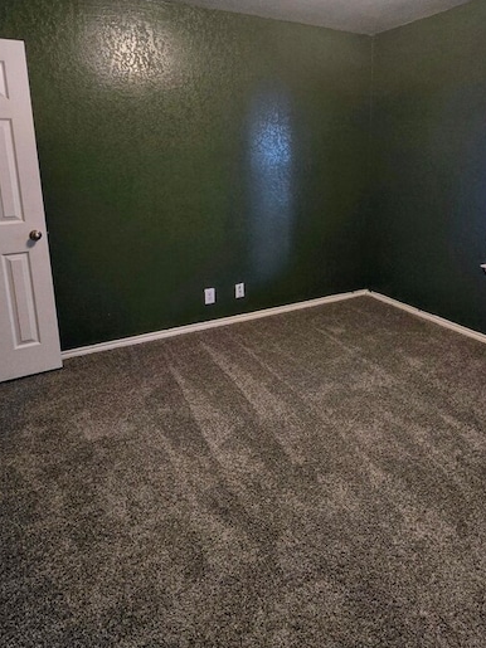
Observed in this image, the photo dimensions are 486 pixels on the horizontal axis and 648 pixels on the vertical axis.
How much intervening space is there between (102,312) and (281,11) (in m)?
2.60

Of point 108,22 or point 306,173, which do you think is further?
point 306,173

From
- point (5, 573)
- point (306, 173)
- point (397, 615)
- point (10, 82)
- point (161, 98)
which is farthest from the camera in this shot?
point (306, 173)

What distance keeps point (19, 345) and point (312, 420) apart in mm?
1909

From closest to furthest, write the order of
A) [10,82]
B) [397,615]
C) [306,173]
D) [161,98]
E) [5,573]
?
[397,615] → [5,573] → [10,82] → [161,98] → [306,173]

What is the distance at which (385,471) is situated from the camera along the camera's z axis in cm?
196

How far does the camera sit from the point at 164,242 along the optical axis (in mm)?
3294

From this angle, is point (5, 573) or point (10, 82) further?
point (10, 82)

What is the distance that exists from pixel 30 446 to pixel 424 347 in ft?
7.91

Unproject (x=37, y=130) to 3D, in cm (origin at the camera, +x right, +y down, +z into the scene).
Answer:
(-130, -126, 275)

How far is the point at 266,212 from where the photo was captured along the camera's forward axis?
11.6 feet

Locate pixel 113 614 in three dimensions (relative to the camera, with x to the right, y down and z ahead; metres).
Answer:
(-0.36, 0.84, 1.55)

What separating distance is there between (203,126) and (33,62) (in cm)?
112

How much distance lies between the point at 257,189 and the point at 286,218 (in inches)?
14.7

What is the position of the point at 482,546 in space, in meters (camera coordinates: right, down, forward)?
(0.85, 0.76, 1.58)

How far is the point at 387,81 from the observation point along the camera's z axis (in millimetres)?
3312

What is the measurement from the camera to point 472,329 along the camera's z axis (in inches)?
122

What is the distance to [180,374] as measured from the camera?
2913 mm

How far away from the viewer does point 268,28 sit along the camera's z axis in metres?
3.02

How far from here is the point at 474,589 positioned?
4.76ft

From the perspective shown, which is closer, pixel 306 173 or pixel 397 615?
pixel 397 615

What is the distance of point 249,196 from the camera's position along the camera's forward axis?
3.42m

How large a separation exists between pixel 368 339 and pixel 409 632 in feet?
6.70
